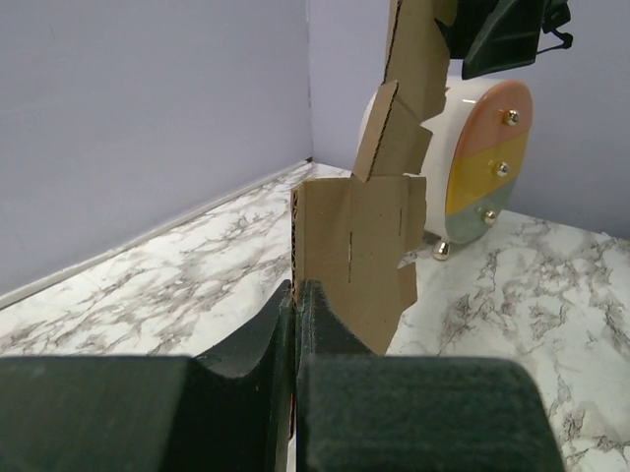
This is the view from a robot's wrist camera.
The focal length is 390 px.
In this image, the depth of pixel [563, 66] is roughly 0.631 m.
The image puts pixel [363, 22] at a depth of 0.802 m.
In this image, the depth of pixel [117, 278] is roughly 0.574 m.
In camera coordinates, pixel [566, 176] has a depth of 0.697 m.
